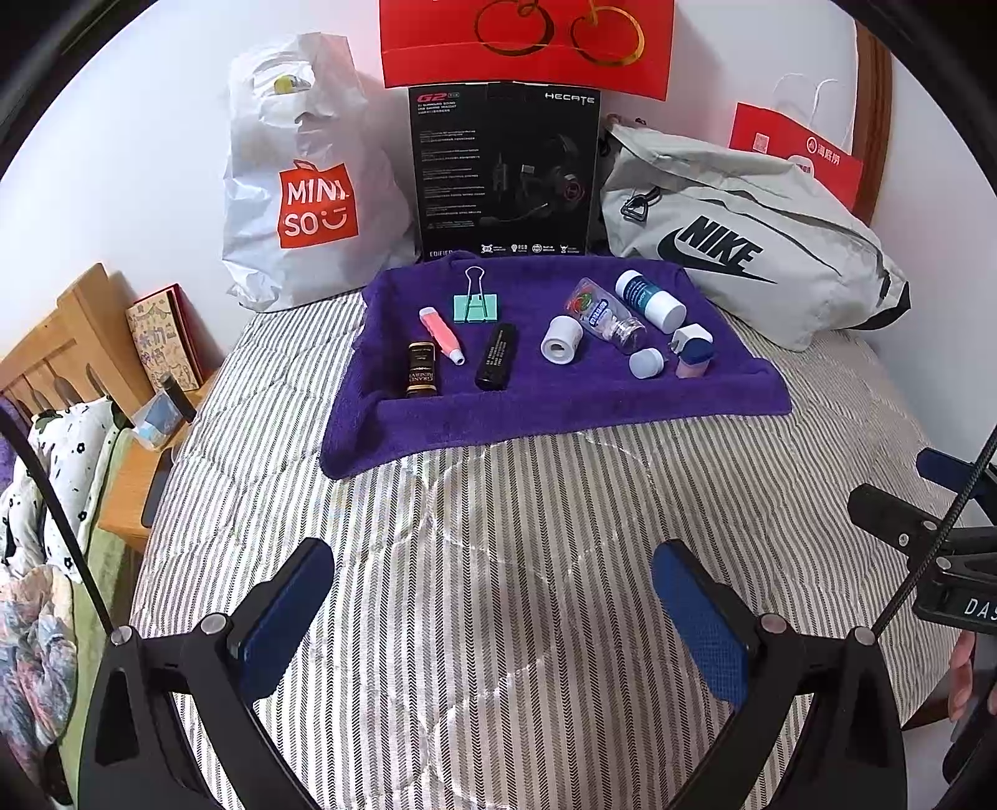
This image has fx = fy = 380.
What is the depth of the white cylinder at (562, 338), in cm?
31.9
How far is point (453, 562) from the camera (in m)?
0.22
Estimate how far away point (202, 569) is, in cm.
20.0
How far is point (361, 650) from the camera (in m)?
0.18
